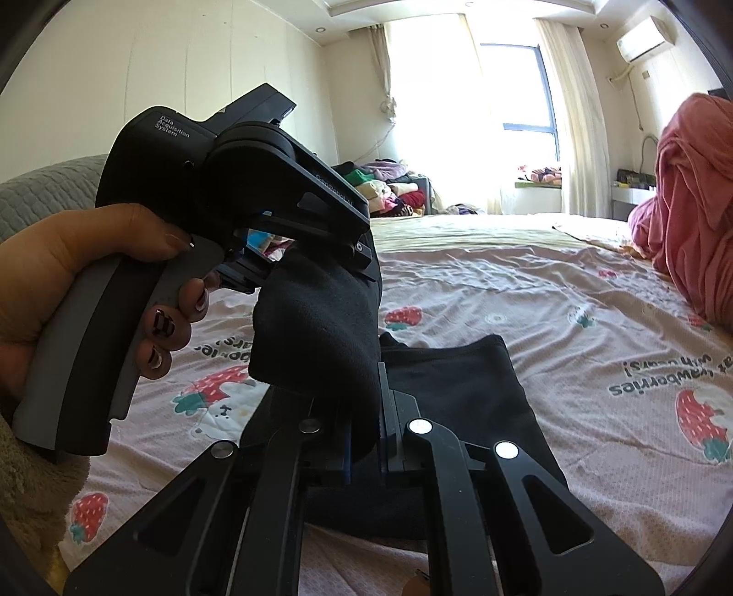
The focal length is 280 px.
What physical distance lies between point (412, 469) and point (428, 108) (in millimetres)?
3046

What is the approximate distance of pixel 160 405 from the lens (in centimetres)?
27.2

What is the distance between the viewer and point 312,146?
2290mm

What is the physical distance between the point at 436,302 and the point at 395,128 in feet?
8.721

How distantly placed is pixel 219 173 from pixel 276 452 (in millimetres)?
94

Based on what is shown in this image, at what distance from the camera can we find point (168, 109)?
0.072 m

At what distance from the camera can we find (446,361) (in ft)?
0.968

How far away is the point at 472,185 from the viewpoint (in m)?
2.489

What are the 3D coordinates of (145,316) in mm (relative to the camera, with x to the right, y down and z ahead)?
(-79, 5, 79)

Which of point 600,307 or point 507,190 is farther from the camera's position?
point 507,190

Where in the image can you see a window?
[517, 111]

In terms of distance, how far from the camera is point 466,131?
2.295m

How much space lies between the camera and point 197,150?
8.2 centimetres

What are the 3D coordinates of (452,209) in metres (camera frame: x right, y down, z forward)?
(0.781, -0.811, 2.307)

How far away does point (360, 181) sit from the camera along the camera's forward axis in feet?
6.106

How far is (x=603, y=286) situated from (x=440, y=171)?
251.4 centimetres

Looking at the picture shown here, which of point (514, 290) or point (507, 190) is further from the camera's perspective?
point (507, 190)

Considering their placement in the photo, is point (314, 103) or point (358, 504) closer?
point (358, 504)

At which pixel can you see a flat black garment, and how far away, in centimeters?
[457, 395], 23.9 centimeters
